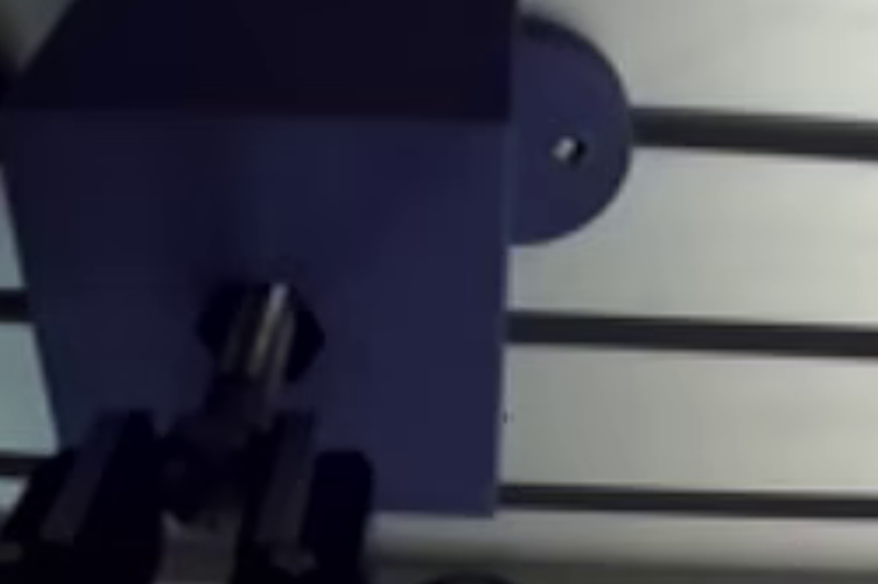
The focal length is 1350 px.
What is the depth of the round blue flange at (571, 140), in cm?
25.8
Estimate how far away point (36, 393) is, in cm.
30.8
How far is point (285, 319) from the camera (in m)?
0.20
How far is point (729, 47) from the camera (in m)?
0.24
